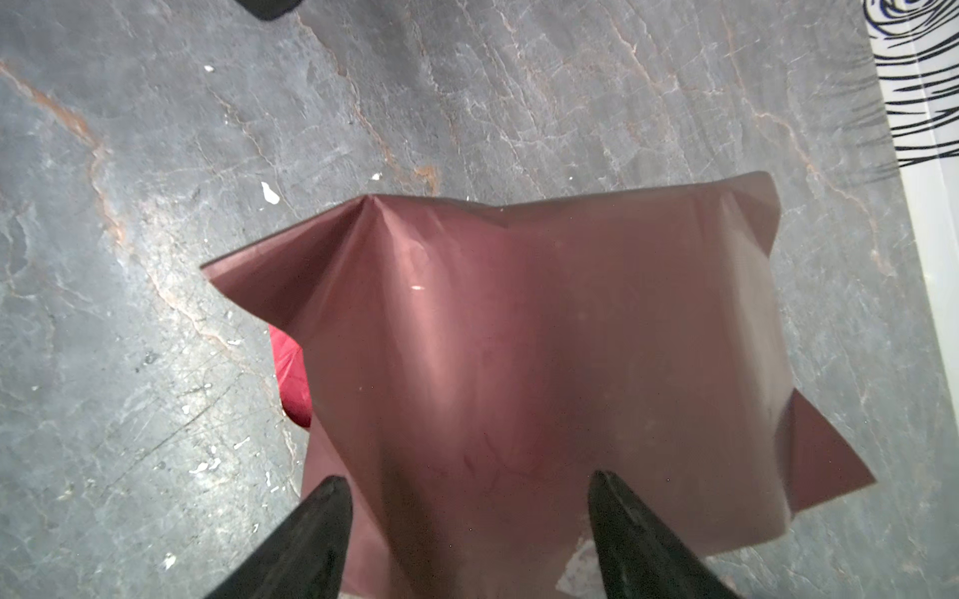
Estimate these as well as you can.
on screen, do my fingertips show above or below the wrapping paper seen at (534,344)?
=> below
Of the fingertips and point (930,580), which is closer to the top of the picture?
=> the fingertips
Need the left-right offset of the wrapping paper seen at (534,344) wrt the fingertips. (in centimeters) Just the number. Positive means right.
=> 2.1
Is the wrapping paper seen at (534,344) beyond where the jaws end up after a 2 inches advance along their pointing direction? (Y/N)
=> N
